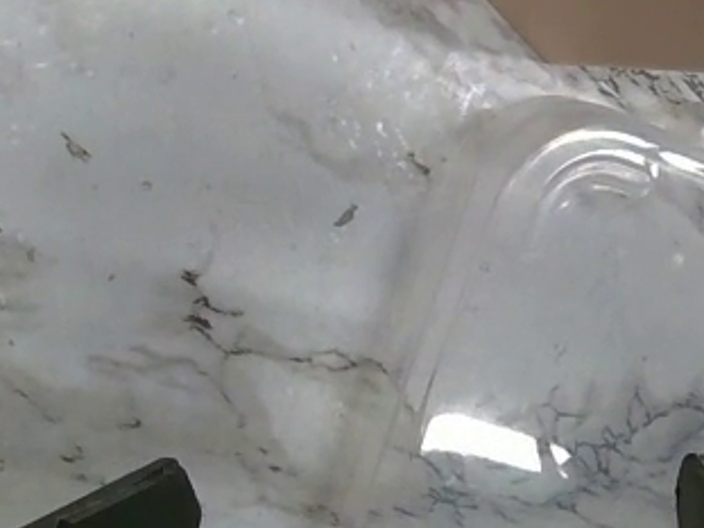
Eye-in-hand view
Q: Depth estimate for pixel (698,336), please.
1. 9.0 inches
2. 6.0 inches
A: 1. 9.0 inches
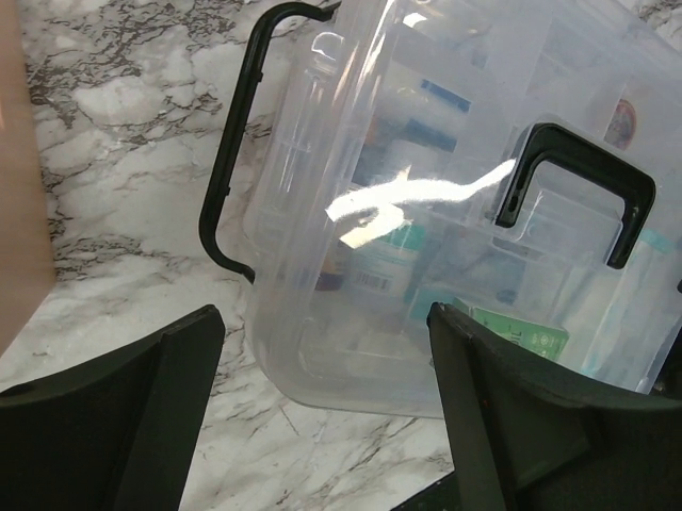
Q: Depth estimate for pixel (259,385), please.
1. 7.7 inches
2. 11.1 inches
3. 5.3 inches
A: 2. 11.1 inches
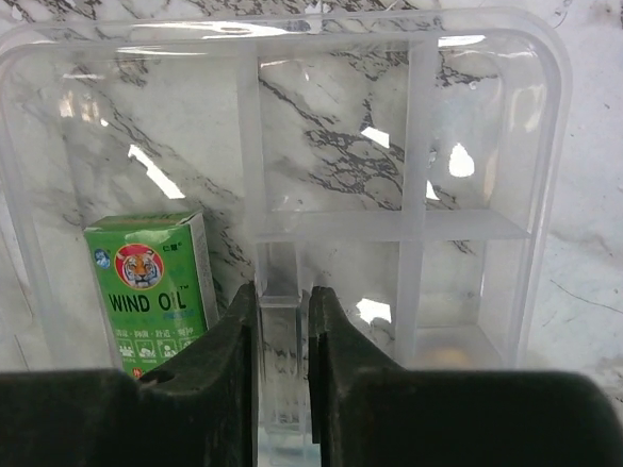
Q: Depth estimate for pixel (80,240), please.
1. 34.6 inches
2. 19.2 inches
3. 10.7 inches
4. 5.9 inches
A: 4. 5.9 inches
